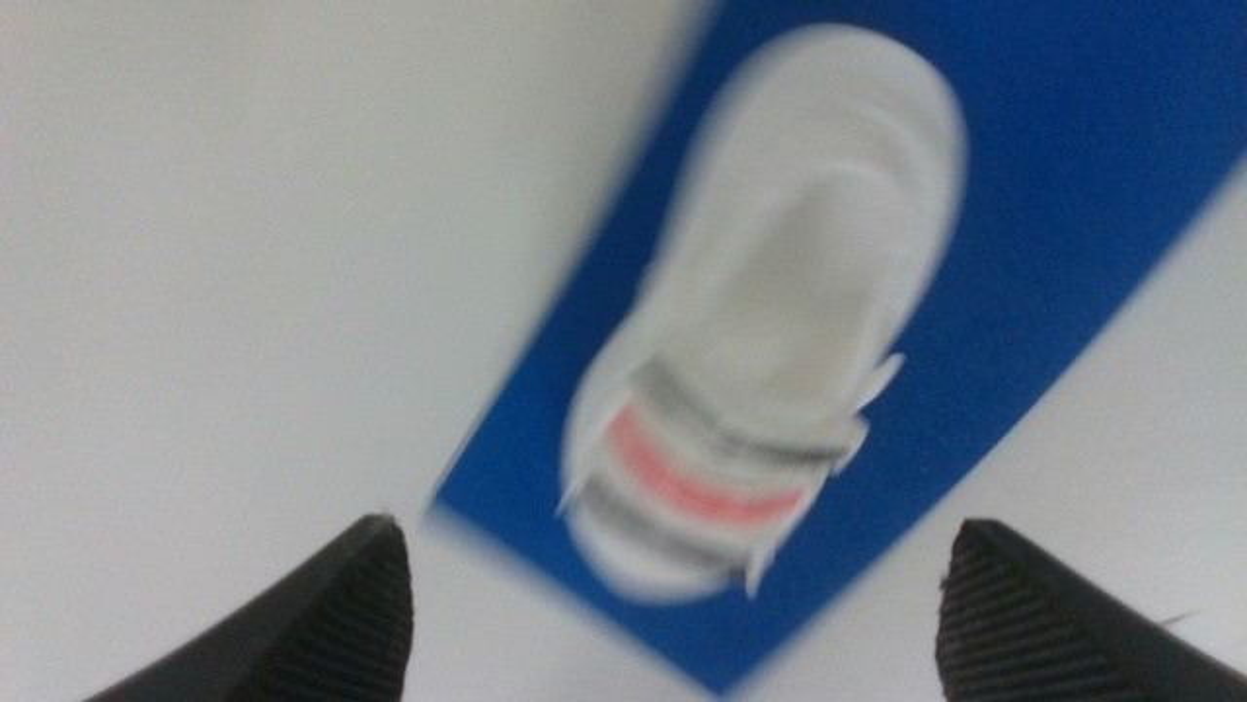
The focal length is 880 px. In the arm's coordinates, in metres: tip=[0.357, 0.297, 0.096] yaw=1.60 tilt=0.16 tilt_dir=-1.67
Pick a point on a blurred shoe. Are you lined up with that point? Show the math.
Blurred shoe: at (782, 311)
Going straight down, the gripper lands at: (710, 379)
Gap right in the picture: about 0.015 m
Gap up in the picture: about 0.018 m
Picture right, in the arm's axes = (cos(yaw), sin(yaw)) = (cos(1.60), sin(1.60)) = (-0.029, 1.000)
Picture up, in the arm's axes = (-sin(yaw), cos(yaw)) = (-1.000, -0.029)
Move = gap right * picture right + gap up * picture up = 0.015 * (-0.029, 1.000) + 0.018 * (-1.000, -0.029) = (-0.018, 0.014) m
New position = tip + move = (0.357, 0.297) + (-0.018, 0.014) = (0.339, 0.311) m
Length of the move = sqrt((-0.018)^2 + 0.014^2) = 0.023 m
Lined up (within 0.02 m)? 0.023 >= 0.02, so no
